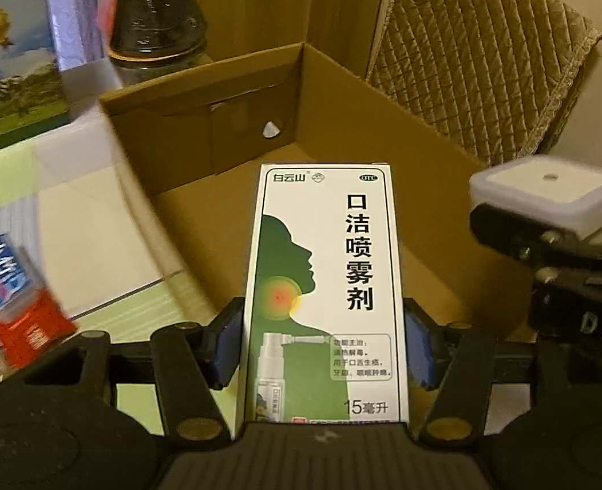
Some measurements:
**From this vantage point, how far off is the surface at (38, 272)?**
I'd say 343 millimeters.

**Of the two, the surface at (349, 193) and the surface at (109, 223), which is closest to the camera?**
The closer one is the surface at (349, 193).

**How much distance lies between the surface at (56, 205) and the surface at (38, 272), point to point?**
85 millimeters or so.

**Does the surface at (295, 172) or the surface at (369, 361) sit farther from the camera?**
The surface at (295, 172), it's more distant.

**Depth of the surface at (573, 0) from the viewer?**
The depth is 497 millimeters.

